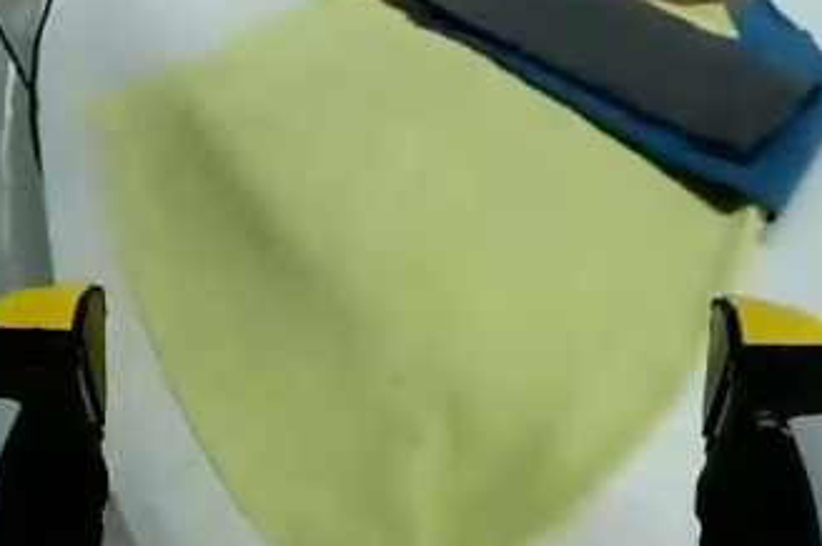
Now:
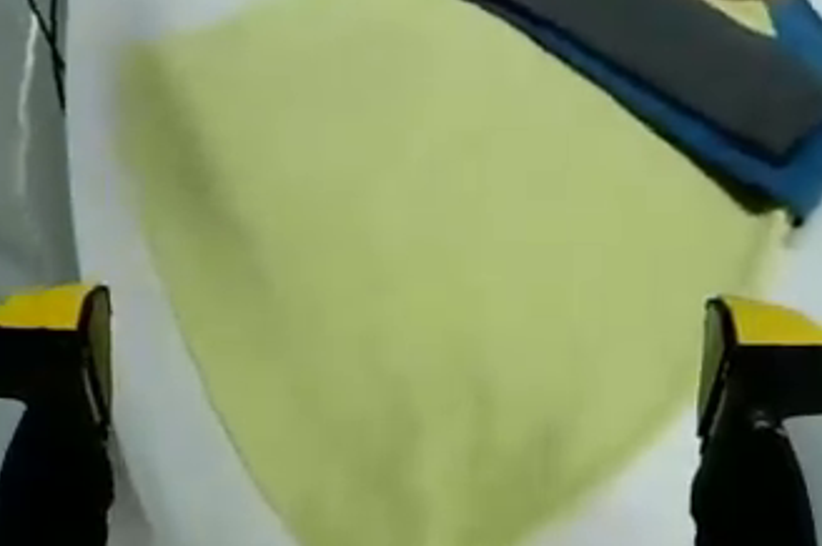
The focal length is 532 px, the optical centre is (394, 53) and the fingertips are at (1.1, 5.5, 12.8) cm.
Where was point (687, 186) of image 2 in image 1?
[655, 190]
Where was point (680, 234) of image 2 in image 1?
[652, 238]
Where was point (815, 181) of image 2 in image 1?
[785, 176]
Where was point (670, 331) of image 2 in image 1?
[650, 338]
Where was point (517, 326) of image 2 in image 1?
[497, 339]
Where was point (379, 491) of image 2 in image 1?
[367, 510]
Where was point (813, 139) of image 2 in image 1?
[778, 135]
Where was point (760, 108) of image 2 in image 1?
[724, 110]
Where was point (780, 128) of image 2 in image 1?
[745, 128]
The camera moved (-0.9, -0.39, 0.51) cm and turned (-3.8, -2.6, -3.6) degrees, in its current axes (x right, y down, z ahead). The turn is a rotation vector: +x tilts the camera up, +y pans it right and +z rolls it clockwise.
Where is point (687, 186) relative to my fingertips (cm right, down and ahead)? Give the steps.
Match in image 1: (655, 190)
Lens distortion: too large to triangulate
Depth by eye ≈ 21.9 cm
Right of the camera ≈ 13.9 cm
Down from the camera ≈ 6.3 cm
Offset = (right, down, depth) - fingertips = (13.9, 6.3, 21.9) - (1.1, 5.5, 12.8) = (12.8, 0.8, 9.1) cm
Would the fingertips close on that exact spot? no
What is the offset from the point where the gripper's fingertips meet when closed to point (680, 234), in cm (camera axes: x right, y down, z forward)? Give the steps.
Match in image 1: (652, 238)
Lens distortion: too large to triangulate
Depth by eye ≈ 20.0 cm
Right of the camera ≈ 12.5 cm
Down from the camera ≈ 7.9 cm
Offset = (right, down, depth) - fingertips = (12.5, 7.9, 20.0) - (1.1, 5.5, 12.8) = (11.4, 2.4, 7.2) cm
Would the fingertips close on that exact spot? no
